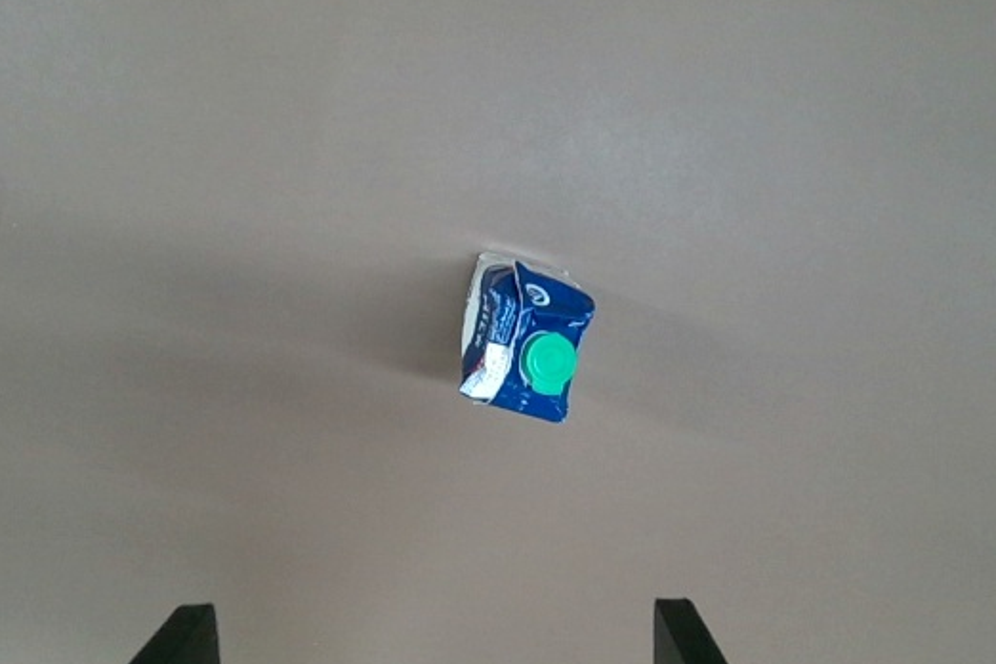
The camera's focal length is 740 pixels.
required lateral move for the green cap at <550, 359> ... Right.
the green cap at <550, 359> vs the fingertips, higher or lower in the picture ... Higher.
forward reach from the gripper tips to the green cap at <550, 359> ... 26.6 cm.
